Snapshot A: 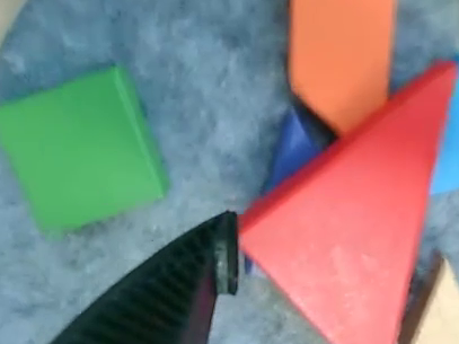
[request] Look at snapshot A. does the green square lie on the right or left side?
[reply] Left
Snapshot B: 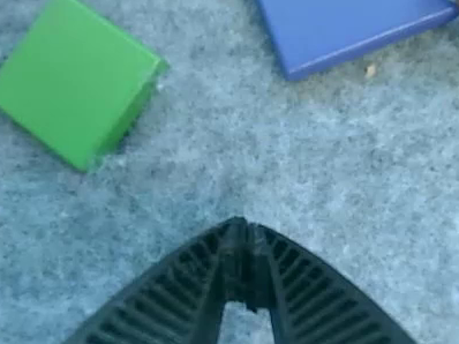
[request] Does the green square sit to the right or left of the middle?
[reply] Left
